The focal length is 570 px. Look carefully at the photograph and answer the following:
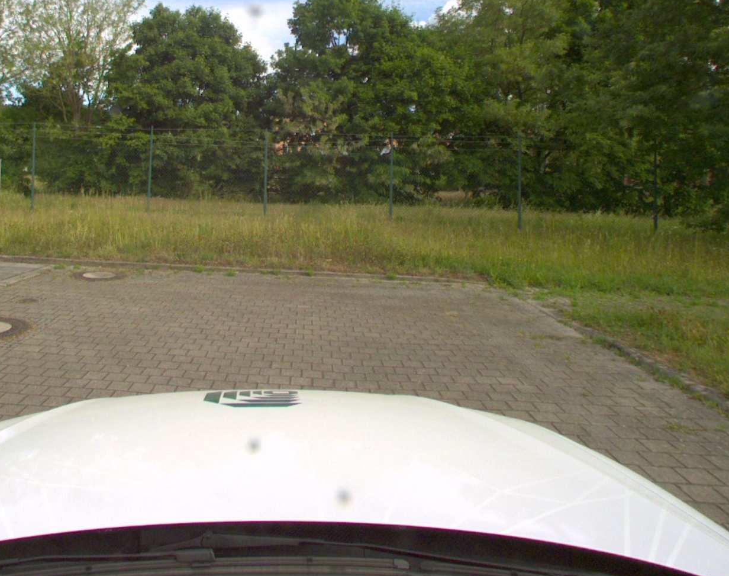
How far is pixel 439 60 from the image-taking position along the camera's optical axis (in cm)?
2443

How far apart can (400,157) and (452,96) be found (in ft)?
11.2

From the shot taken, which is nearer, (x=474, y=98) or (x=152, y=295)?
(x=152, y=295)

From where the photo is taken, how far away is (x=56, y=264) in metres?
7.75

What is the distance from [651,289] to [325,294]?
458cm

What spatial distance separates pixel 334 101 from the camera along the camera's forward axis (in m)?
24.6

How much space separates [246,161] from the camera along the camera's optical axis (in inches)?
998

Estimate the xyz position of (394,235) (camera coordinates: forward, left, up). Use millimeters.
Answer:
(10355, -470, 916)

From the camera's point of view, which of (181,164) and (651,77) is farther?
(181,164)

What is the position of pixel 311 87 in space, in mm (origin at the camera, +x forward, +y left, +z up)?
(24295, 2296, 8590)

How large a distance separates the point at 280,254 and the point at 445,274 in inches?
96.3

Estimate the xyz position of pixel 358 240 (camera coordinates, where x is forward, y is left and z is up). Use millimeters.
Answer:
(9446, 143, 762)

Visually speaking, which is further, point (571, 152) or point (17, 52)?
point (571, 152)

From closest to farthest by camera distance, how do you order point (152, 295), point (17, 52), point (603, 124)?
point (152, 295) < point (603, 124) < point (17, 52)

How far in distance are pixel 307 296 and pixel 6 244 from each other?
5275 mm

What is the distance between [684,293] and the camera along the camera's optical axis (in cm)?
899

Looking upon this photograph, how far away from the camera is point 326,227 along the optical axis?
1026 centimetres

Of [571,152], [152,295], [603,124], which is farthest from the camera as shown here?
[571,152]

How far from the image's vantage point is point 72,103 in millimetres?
24544

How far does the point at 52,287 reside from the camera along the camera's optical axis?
649 centimetres

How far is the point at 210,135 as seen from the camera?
24.4 metres

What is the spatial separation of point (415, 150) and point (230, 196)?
28.7 feet

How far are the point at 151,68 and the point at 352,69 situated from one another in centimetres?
982
